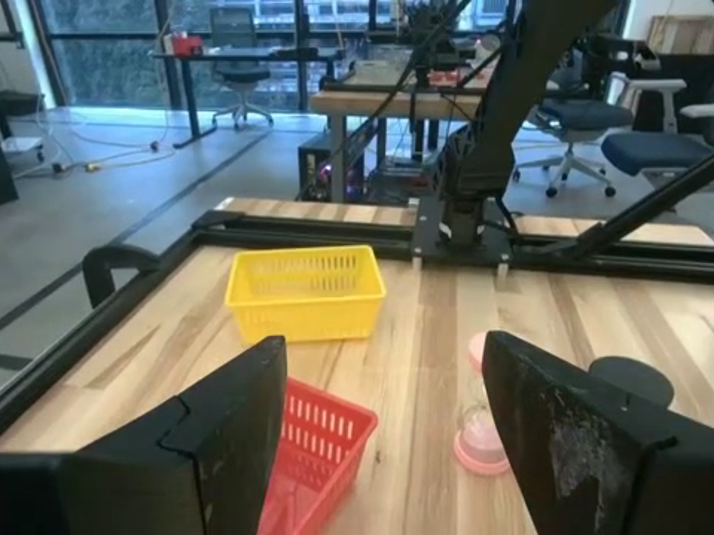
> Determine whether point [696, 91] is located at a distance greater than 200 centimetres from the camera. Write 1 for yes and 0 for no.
1
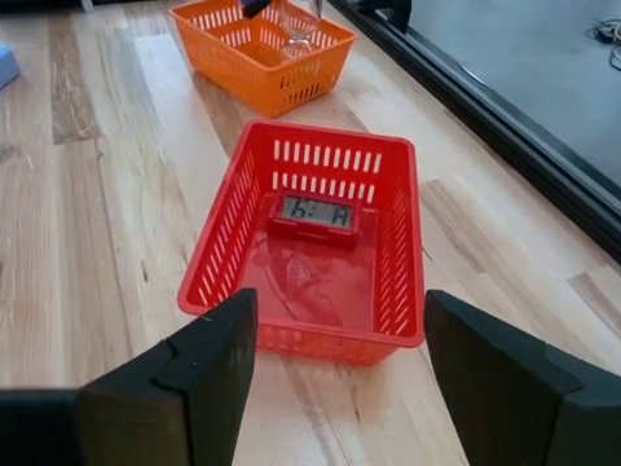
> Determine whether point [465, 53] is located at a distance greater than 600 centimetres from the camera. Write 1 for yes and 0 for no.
0
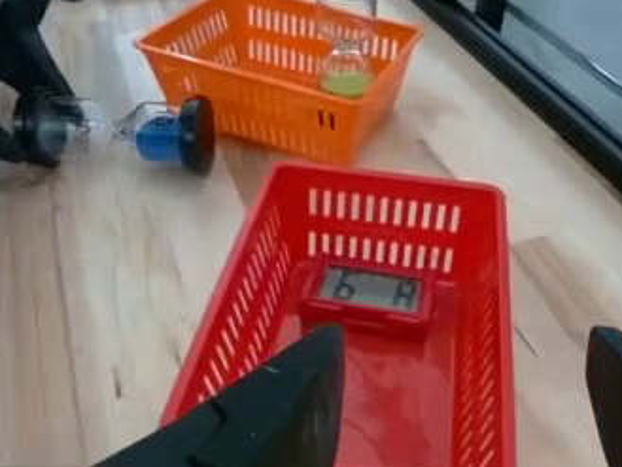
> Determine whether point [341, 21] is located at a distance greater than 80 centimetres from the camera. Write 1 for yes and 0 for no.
0
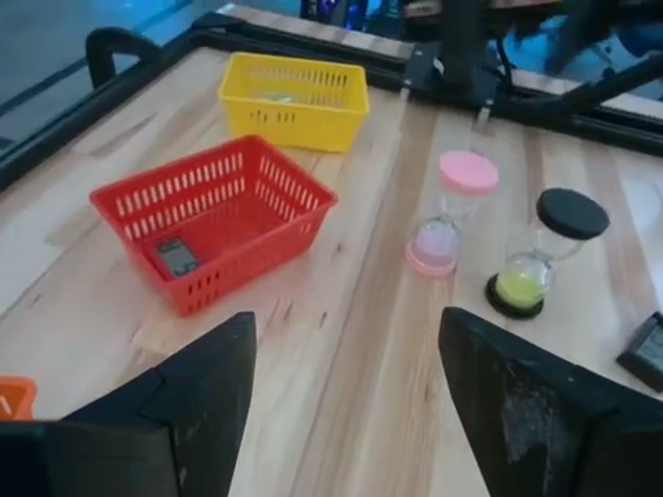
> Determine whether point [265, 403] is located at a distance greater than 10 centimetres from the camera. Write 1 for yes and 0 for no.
1
